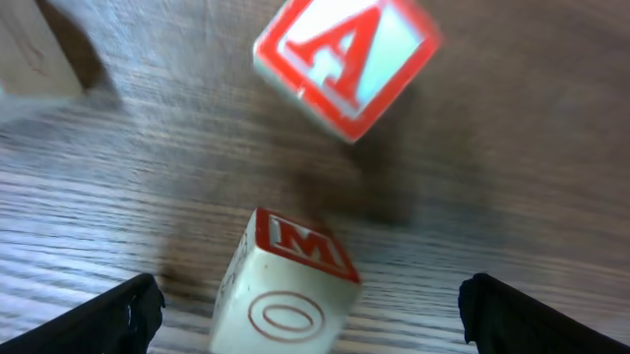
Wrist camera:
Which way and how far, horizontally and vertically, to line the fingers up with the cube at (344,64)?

Right by 1 cm / up by 6 cm.

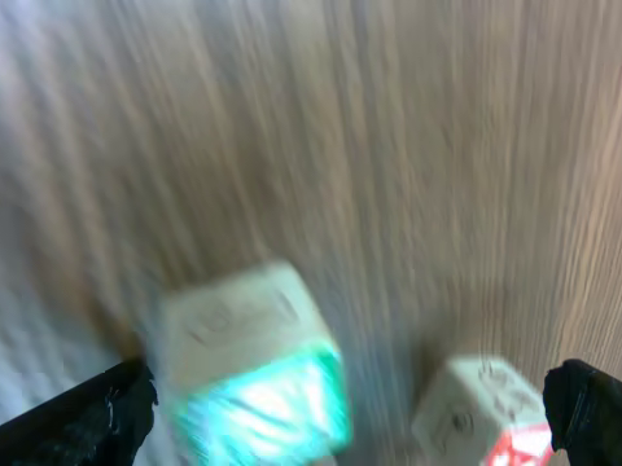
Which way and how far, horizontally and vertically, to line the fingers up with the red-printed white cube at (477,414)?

Right by 4 cm / down by 3 cm.

